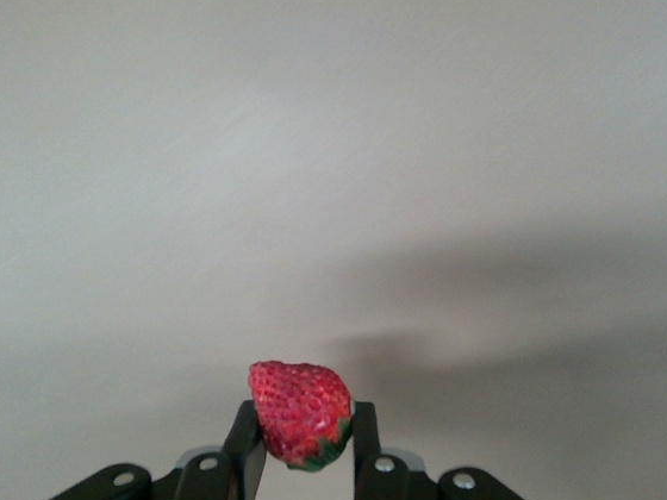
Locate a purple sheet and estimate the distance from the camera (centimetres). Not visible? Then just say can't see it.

can't see it

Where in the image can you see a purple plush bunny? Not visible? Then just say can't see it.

can't see it

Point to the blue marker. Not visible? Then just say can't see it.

can't see it

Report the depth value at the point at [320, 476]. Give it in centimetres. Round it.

23 centimeters.

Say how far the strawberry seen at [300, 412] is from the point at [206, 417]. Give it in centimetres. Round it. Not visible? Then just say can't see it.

12 centimeters.

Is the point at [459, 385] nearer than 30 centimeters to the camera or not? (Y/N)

Y.

